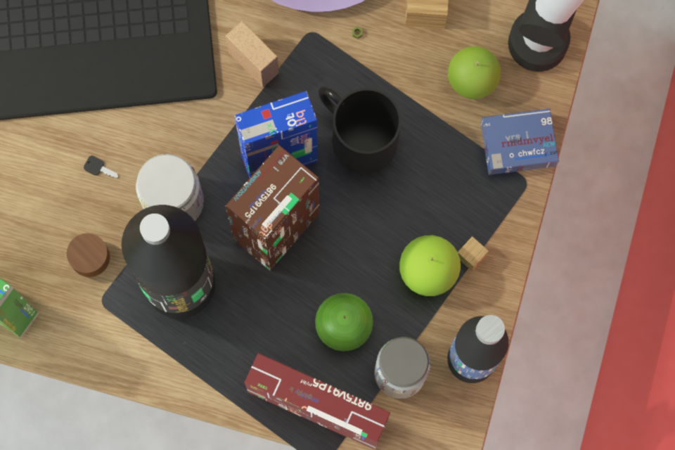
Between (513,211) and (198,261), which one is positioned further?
(513,211)

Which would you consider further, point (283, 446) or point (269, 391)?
point (283, 446)

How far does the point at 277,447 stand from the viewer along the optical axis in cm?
267.5

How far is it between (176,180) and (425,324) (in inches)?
13.93

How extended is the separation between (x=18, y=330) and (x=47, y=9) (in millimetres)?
419

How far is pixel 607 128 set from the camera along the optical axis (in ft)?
9.200

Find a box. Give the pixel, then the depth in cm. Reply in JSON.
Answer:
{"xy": [277, 130], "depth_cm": 184.5}

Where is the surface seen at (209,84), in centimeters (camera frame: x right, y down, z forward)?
(-16.2, -17.9, 203.6)

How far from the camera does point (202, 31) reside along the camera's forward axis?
6.732 feet

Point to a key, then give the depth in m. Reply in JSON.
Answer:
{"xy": [98, 166], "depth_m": 2.019}

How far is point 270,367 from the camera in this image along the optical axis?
1.870 meters

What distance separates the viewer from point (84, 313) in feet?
6.499

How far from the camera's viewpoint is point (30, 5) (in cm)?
205.7

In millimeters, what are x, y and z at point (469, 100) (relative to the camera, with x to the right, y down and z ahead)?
(168, -158, 2047)

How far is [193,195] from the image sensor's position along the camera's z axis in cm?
192.0

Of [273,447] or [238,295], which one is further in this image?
[273,447]

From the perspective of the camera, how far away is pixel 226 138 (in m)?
2.032

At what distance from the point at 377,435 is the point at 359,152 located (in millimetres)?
340

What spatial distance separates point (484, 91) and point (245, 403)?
0.487m
